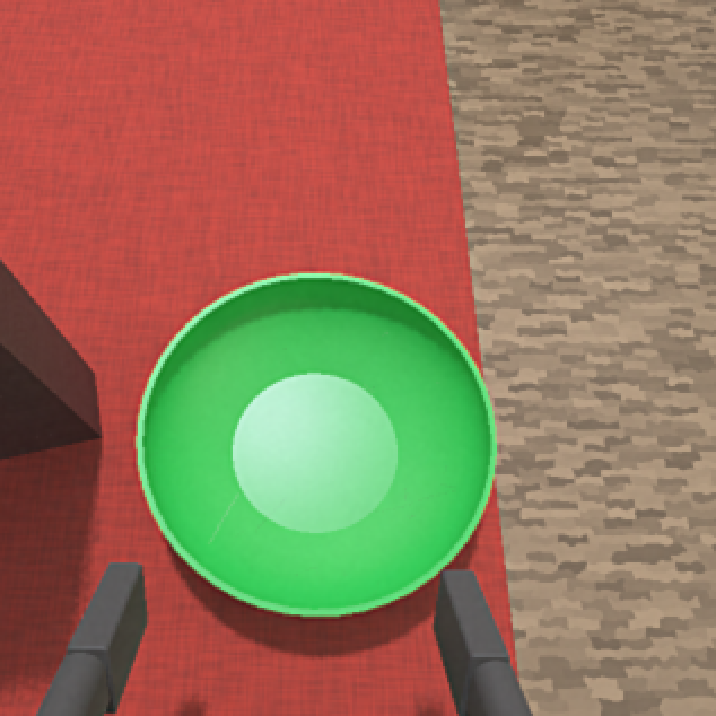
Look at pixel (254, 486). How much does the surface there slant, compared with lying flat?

2°

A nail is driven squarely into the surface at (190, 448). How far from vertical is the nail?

34°

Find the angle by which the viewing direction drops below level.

64°

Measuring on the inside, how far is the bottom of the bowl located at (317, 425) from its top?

3.5 centimetres

